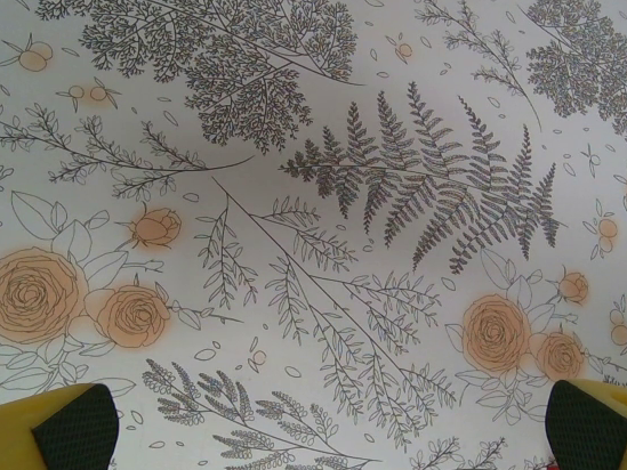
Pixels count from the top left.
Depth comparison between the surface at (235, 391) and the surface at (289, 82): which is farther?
surface at (289, 82)

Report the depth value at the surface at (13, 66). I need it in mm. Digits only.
198

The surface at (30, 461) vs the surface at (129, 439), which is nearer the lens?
surface at (30, 461)

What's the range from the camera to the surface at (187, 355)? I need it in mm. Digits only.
193

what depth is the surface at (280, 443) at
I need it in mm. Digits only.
195

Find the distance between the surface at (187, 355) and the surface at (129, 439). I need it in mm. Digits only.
40

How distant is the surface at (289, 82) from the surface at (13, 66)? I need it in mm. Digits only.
124

